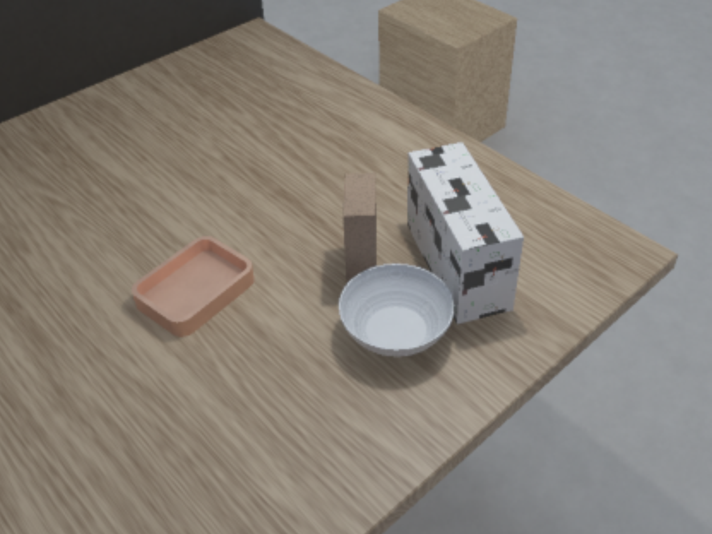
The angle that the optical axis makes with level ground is 45 deg.
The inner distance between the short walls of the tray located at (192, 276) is 12.3cm.
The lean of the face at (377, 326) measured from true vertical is 89 deg.
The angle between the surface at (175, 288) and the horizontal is 0 deg.
